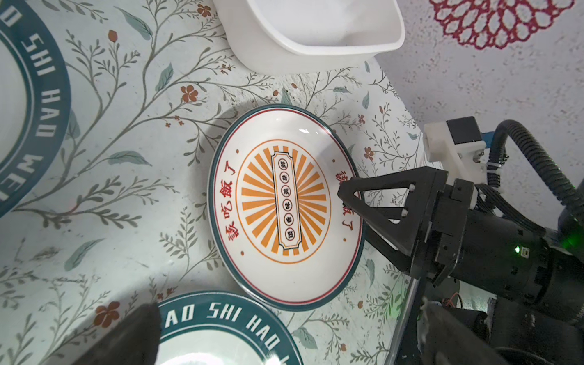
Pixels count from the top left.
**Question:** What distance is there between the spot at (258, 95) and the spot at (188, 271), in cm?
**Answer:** ~16.9 centimeters

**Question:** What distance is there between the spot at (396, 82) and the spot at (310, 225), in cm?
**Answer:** ~35.5 centimeters

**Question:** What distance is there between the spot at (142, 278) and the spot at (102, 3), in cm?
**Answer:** ~20.3 centimeters

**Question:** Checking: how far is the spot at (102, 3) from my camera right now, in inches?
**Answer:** ~8.3 inches

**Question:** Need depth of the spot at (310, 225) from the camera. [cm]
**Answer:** ~28.2 centimeters

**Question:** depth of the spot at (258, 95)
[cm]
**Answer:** ~28.3 centimeters

